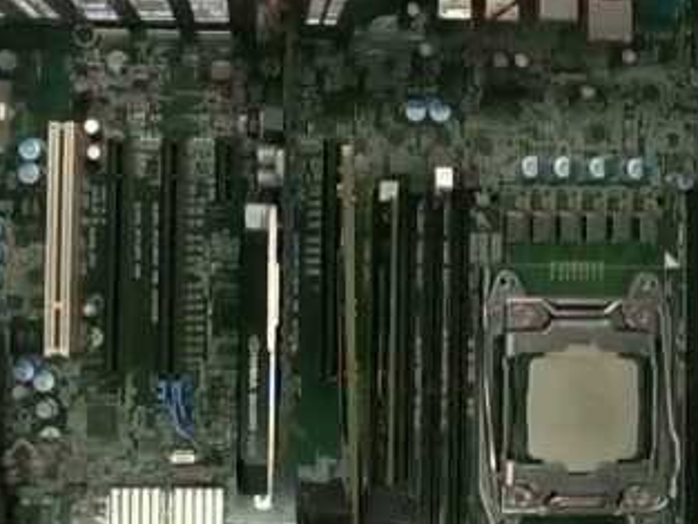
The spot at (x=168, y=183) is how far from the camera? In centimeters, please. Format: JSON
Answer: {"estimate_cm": 32.6}
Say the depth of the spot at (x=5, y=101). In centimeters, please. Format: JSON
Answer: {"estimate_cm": 31.5}
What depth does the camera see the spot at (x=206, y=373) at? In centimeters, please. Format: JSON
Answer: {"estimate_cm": 33.7}
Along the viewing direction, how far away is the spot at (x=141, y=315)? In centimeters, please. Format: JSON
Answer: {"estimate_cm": 33.5}
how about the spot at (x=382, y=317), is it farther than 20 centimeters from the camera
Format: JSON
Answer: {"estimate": true}
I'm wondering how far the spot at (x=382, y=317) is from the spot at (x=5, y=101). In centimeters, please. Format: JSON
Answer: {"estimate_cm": 16.3}
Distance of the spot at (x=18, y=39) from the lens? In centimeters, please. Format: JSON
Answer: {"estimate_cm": 32.4}
